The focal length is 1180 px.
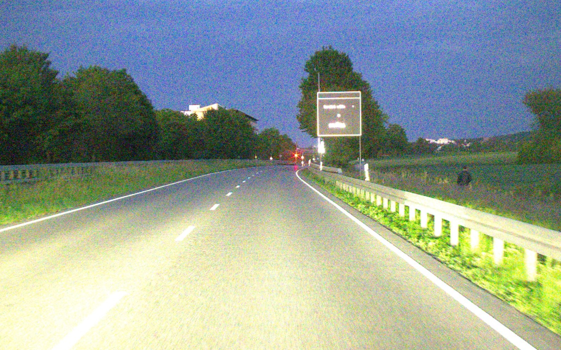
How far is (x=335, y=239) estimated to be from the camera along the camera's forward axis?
20.7 metres

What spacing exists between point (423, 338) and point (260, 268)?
19.6 feet

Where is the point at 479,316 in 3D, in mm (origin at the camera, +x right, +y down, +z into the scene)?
(1875, 1330, 11160)

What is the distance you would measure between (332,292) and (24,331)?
4105 millimetres

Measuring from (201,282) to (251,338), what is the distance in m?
4.31

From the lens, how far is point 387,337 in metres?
9.76

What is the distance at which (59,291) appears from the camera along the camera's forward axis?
1285cm

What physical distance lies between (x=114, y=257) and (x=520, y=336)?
8.33 m

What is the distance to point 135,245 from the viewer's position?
63.3 feet

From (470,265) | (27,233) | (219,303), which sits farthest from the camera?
(27,233)

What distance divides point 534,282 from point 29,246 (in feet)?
27.2

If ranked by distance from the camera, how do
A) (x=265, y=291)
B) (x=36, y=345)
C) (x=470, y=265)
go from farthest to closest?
(x=470, y=265) > (x=265, y=291) > (x=36, y=345)

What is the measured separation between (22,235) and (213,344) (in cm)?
1235

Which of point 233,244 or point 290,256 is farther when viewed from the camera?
point 233,244

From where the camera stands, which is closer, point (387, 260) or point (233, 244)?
point (387, 260)

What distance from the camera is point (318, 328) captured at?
10265mm

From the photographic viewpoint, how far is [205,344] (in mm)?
9573

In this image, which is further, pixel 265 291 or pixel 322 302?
pixel 265 291

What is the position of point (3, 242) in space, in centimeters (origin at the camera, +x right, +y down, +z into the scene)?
(-450, 109, 1928)

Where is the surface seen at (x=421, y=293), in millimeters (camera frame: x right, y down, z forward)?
(1535, 1289, 12913)

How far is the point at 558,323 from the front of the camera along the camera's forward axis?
10.8m

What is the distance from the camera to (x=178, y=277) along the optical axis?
570 inches

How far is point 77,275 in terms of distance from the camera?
1461cm
